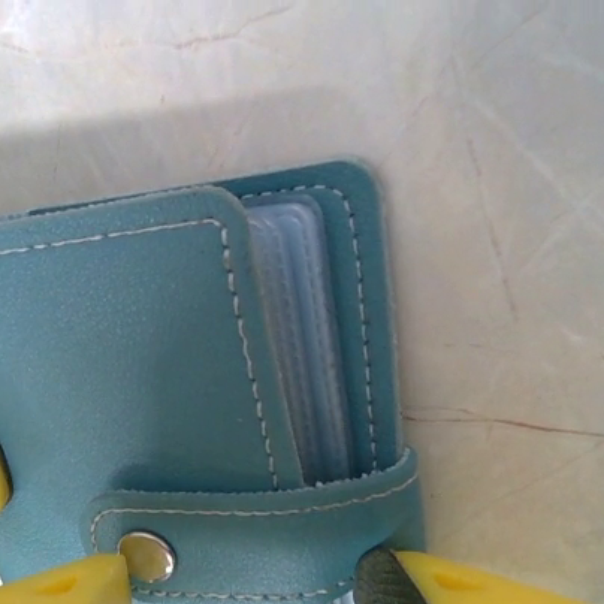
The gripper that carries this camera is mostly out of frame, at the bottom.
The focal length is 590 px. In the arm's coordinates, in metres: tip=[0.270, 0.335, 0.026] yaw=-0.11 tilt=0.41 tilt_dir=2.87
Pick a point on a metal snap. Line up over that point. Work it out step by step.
Metal snap: at (148, 558)
Where the gripper would land: (253, 582)
Gap right in the image ≈ -0.015 m
Gap up in the image ≈ 0.006 m
Image right, in the arm's axes = (cos(yaw), sin(yaw)) = (cos(-0.11), sin(-0.11)) = (0.994, -0.110)
Image up, in the arm's axes = (-sin(yaw), cos(yaw)) = (0.110, 0.994)
Move = gap right × image right + gap up × image up = -0.015 × (0.994, -0.110) + 0.006 × (0.110, 0.994) = (-0.014, 0.008) m
New position = tip + move = (0.270, 0.335) + (-0.014, 0.008) = (0.256, 0.343) m
Length of the move = √((-0.014)² + 0.008²) = 0.016 m
Lined up already (within 0.02 m)? 0.016 < 0.02, so yes
